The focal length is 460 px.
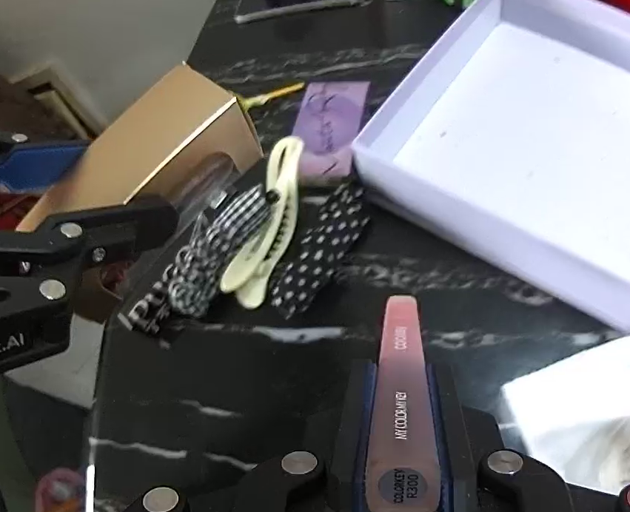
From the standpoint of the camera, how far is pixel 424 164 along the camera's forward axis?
0.987 ft

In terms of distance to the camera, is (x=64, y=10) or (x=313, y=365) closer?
(x=313, y=365)

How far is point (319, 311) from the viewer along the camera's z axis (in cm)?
28.2

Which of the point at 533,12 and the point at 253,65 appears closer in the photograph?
the point at 533,12

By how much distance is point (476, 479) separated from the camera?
6.9 cm

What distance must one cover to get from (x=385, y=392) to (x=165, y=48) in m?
0.76

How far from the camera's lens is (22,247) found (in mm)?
103

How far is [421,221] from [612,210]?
0.13 m

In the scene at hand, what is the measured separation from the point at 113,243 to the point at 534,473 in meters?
0.12

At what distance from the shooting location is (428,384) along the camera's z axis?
10.3 cm

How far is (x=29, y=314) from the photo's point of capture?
0.09 m

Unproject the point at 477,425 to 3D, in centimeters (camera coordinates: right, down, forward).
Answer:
(3.1, 3.4, 8.2)

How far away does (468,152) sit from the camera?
296mm

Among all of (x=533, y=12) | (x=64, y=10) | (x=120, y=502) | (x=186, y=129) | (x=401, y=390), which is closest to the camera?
(x=401, y=390)

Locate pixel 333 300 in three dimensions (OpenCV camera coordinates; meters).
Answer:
(0.011, 0.028, 0.283)

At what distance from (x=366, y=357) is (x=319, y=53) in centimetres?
27.1

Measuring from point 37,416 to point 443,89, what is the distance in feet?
3.36

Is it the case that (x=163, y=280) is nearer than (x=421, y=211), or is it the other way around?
(x=421, y=211)

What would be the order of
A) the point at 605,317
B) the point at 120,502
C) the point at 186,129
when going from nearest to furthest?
the point at 186,129
the point at 605,317
the point at 120,502

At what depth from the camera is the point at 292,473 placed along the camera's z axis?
73mm

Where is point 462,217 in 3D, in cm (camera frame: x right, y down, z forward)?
(8.0, -2.1, 23.9)

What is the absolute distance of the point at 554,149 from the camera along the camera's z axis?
0.920ft

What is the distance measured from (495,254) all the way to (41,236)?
23.2cm
